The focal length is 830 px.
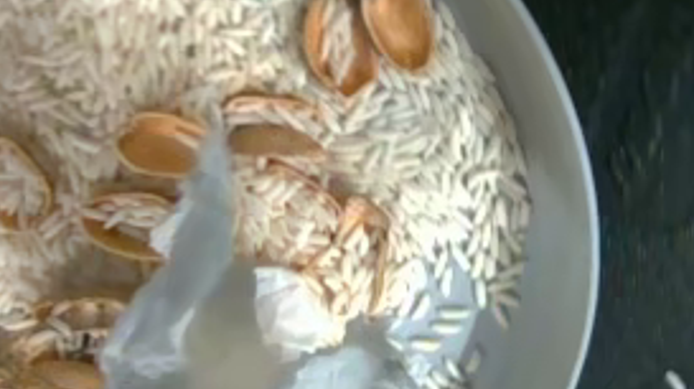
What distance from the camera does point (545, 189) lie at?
0.519 ft

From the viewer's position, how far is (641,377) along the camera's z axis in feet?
0.597

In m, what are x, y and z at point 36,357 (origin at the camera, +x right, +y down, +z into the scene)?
(-0.065, 0.035, 0.182)

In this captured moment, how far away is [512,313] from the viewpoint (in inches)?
6.82

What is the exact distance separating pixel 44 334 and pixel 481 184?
9.7cm

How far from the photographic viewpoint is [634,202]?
0.555 ft

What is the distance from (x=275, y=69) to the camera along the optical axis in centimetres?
16.2

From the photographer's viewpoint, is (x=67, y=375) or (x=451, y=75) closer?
(x=451, y=75)

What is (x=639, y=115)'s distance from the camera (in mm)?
163

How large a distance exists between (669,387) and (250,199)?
10.3cm

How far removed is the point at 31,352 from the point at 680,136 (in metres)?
0.143

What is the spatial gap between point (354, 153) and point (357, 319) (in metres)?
0.037

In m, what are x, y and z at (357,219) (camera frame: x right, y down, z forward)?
(0.002, 0.005, 0.169)

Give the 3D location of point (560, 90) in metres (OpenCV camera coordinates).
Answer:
(0.038, -0.018, 0.142)

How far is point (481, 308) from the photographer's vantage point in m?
0.176

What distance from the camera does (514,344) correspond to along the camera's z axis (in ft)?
0.570

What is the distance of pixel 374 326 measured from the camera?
7.02 inches

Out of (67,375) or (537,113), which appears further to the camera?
(67,375)

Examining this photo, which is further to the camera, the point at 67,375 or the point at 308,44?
the point at 67,375

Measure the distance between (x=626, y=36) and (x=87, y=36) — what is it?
0.105 m
